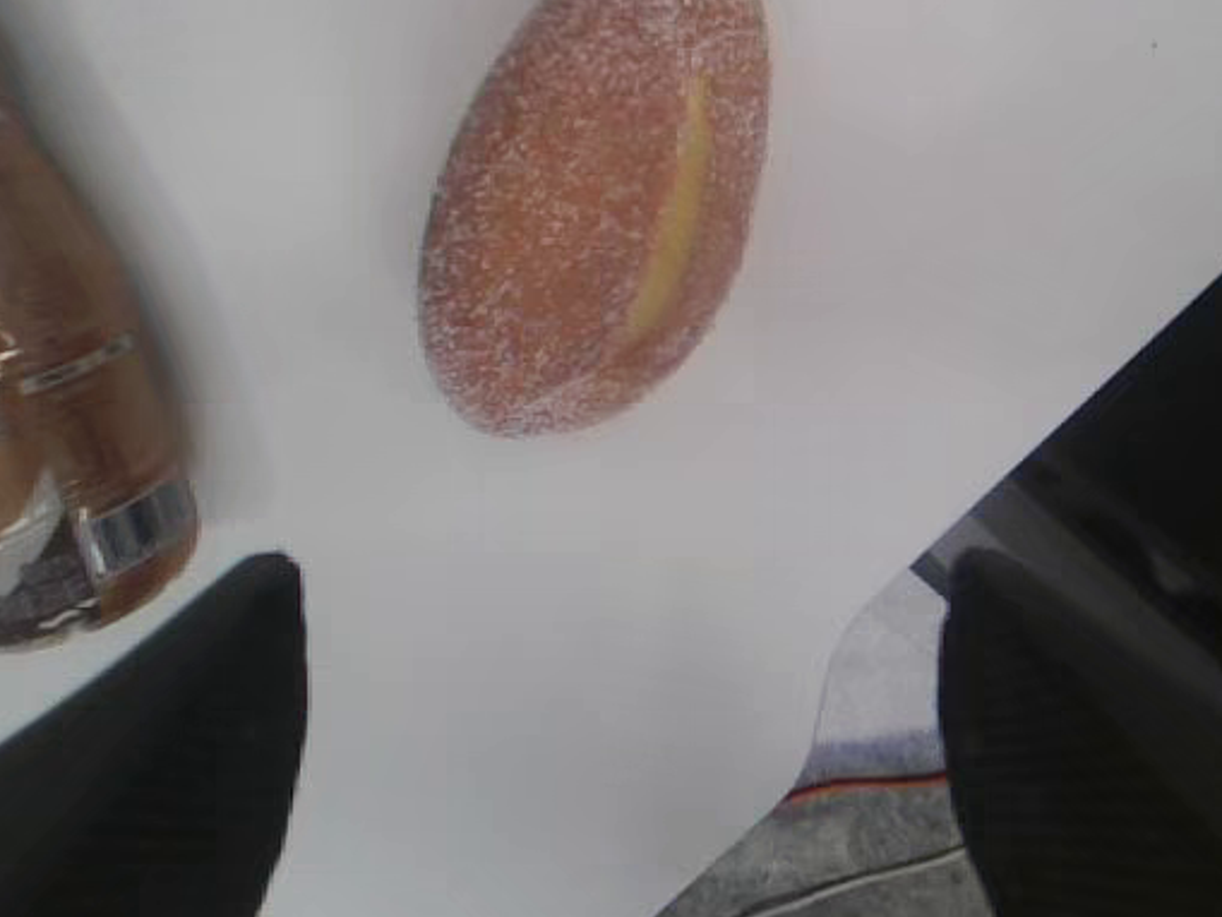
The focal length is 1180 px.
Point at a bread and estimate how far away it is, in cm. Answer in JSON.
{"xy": [591, 207], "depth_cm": 21.4}
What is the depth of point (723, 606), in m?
0.310
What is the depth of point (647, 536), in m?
0.304
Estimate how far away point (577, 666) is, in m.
0.316
